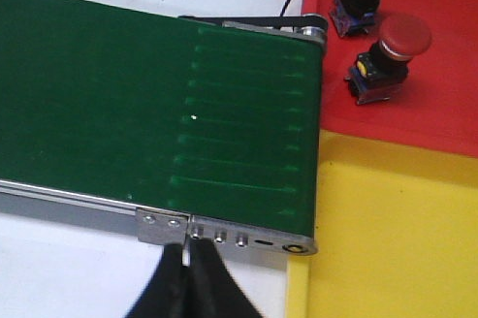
Would a 0.6m advance of the gripper push its fingertips past the spot where they're even with the red tray @ <445, 107>?

yes

Can you tell me whether the yellow plastic tray @ <394, 305> is more than 0.16m from the gripper's fingertips in a straight line?

yes

Image-space vertical direction needed to move the red tray @ <445, 107> onto the yellow plastic tray @ <394, 305>: up or down?

down

Which horizontal side of the red tray @ <445, 107> does the robot's hand occupy in the photo?

left

